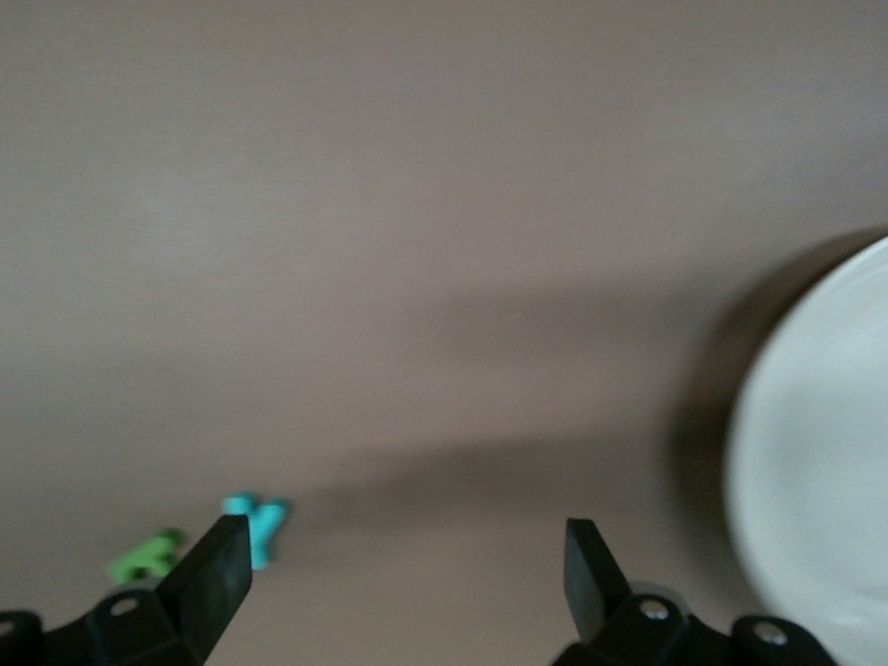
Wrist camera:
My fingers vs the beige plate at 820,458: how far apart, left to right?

17.0 cm to the right

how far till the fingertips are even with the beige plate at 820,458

6.1 cm

